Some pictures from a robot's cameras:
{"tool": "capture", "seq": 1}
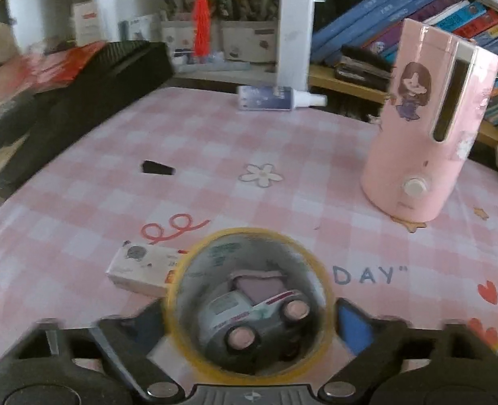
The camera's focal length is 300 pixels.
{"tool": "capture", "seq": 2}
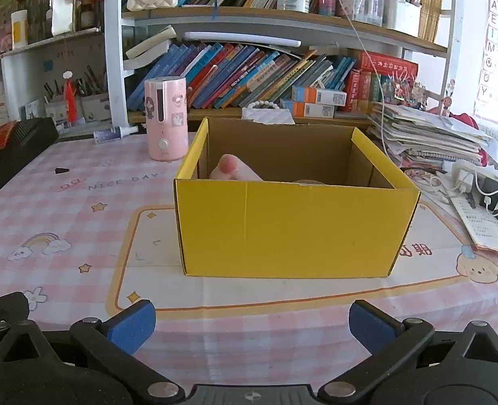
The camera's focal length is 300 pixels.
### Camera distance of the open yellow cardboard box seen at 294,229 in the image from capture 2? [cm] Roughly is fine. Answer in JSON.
{"result_cm": 29}

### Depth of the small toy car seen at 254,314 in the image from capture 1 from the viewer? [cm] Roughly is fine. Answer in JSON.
{"result_cm": 12}

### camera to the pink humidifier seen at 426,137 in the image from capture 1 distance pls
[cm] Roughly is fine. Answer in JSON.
{"result_cm": 19}

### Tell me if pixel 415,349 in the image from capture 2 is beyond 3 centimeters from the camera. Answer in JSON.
{"result": true}

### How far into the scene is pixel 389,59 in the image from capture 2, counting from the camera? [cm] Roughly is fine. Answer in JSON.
{"result_cm": 79}

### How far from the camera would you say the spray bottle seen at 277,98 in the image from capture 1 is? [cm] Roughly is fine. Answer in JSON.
{"result_cm": 38}

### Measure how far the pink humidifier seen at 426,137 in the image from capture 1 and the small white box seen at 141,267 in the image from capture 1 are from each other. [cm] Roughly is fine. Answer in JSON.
{"result_cm": 22}

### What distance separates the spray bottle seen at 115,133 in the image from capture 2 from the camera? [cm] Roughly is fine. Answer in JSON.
{"result_cm": 70}

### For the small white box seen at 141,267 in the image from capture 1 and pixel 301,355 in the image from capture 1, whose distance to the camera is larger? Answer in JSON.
{"result": "small white box seen at 141,267 in the image from capture 1"}

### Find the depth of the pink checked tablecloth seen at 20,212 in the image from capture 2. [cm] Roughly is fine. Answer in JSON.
{"result_cm": 41}

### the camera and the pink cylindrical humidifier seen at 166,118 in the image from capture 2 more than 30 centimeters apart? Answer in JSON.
{"result": true}

